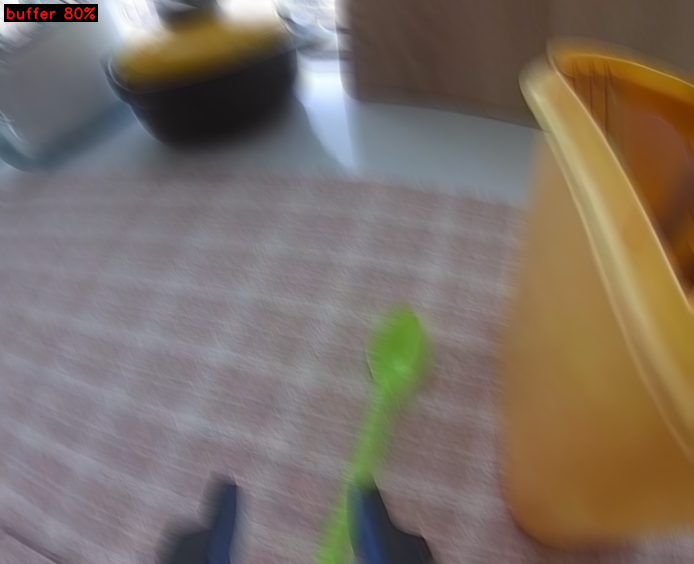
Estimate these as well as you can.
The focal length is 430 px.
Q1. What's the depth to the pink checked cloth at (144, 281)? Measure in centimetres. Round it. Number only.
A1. 25

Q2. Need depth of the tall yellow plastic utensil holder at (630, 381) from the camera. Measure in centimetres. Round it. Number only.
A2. 6

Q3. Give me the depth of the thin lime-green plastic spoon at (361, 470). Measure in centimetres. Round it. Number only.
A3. 17

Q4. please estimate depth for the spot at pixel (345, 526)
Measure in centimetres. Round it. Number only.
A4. 16

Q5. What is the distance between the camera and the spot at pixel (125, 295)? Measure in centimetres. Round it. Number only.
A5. 25

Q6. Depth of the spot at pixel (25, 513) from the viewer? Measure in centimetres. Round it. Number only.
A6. 16

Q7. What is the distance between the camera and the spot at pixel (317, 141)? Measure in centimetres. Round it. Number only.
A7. 33

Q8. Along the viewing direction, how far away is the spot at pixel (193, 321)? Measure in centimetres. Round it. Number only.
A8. 23

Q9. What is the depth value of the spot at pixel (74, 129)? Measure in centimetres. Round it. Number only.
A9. 38

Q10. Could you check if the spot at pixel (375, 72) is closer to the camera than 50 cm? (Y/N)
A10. Y

